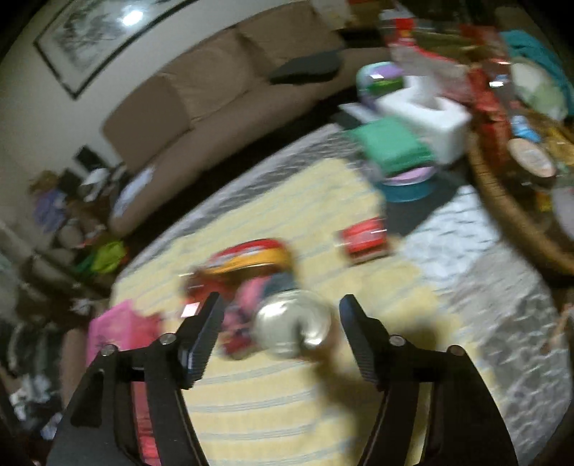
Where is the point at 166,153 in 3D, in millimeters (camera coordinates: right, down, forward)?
(-672, -494, 1091)

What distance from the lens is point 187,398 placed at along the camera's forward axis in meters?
0.259

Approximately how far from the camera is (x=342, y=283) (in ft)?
0.894

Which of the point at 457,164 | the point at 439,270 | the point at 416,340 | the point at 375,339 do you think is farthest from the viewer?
the point at 457,164

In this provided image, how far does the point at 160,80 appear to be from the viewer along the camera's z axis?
970 mm

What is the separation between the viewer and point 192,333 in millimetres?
79

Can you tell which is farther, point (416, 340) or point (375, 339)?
point (416, 340)

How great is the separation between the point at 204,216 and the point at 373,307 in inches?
16.45

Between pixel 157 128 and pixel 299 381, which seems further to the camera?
pixel 157 128

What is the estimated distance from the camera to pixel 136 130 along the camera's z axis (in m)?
1.104

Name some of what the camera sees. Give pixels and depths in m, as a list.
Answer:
- yellow checked tablecloth [269, 412]: 0.211 m
- blurred silver-topped round can [292, 328]: 0.193 m
- small red can [364, 238]: 0.240 m

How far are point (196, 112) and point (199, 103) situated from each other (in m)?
0.059

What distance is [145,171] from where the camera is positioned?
1.050 meters

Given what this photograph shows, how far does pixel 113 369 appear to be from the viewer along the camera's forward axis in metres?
0.052

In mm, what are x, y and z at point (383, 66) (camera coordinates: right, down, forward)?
(227, -388, 346)

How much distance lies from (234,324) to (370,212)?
0.235 metres

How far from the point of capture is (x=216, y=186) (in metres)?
0.976

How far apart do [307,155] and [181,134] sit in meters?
1.114
